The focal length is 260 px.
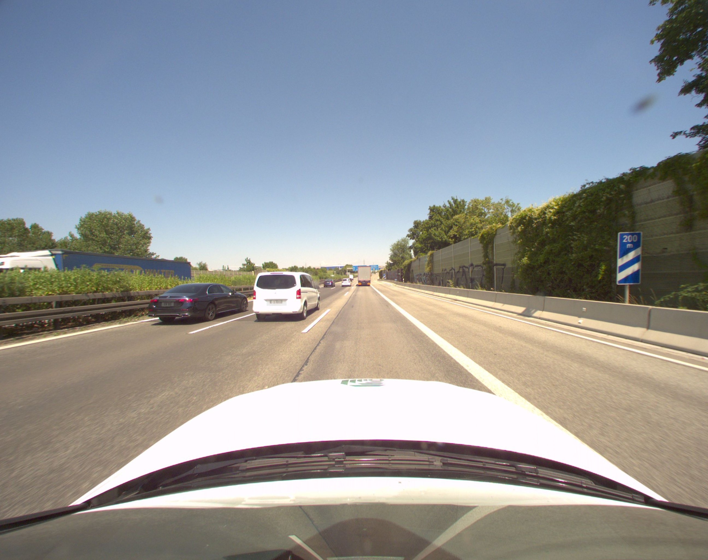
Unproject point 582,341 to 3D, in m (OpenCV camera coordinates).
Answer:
(5.16, 1.43, 6.12)

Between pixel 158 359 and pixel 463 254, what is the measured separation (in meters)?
21.9

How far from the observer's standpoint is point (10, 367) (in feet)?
16.0

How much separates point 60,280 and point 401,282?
154 ft

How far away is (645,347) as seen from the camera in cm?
553

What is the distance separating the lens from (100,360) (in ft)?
17.2

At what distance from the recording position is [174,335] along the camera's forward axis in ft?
24.9

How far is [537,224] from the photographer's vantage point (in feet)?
41.9

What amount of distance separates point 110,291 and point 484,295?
56.3 feet

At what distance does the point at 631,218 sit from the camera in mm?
8382

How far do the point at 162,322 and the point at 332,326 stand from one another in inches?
197

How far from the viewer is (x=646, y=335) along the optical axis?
19.9ft

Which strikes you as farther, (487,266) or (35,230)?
(35,230)

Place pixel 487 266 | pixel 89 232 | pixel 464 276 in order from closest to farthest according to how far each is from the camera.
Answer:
pixel 487 266, pixel 464 276, pixel 89 232

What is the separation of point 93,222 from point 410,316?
2169 inches

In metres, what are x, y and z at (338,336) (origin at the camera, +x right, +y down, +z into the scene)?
(-0.56, 1.53, 7.08)

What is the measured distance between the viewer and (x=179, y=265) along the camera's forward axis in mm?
29955

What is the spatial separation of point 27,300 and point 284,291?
291 inches

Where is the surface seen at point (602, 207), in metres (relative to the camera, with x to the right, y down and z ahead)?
(8.28, -2.36, 9.01)

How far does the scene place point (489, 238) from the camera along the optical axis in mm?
17398

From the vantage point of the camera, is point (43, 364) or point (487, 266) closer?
point (43, 364)

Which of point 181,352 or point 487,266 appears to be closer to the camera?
point 181,352

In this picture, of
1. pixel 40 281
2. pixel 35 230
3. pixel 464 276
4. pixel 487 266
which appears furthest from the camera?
pixel 35 230
